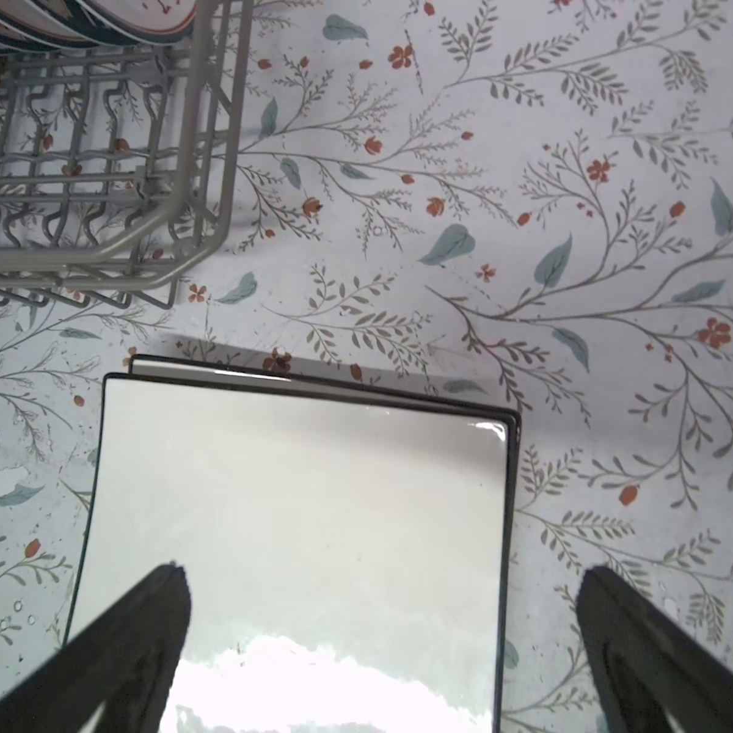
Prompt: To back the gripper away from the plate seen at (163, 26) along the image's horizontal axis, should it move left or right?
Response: Right.

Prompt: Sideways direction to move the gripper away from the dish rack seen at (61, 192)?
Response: Right.

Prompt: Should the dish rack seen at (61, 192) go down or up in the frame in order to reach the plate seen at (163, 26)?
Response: Up.

